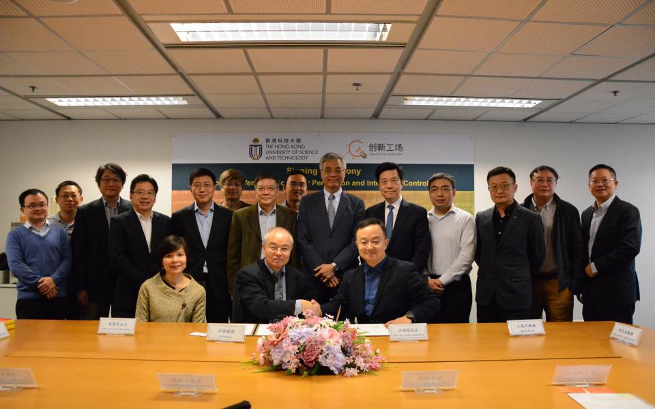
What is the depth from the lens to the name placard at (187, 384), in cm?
142.8
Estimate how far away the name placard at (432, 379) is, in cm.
144.3
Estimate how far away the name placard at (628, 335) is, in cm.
205.7
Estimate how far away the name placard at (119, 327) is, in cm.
220.3
